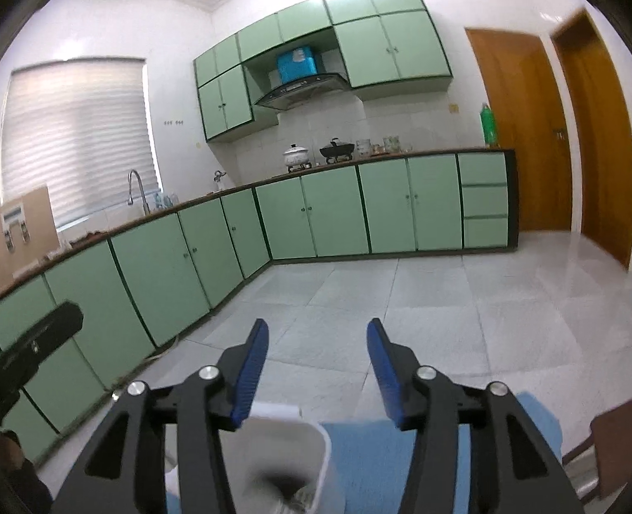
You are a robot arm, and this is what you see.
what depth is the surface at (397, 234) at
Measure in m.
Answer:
Somewhere near 1.81 m.
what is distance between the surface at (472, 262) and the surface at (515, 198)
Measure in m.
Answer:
They're about 0.58 m apart.
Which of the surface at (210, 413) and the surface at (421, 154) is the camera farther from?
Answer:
That's the surface at (421, 154).
